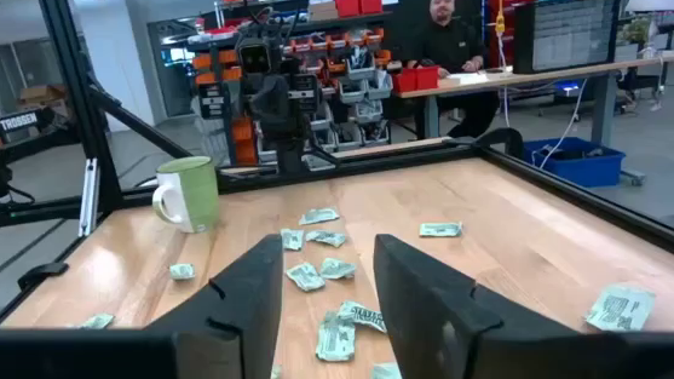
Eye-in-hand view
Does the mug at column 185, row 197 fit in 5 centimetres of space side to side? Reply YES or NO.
NO
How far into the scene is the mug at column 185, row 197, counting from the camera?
0.571 metres
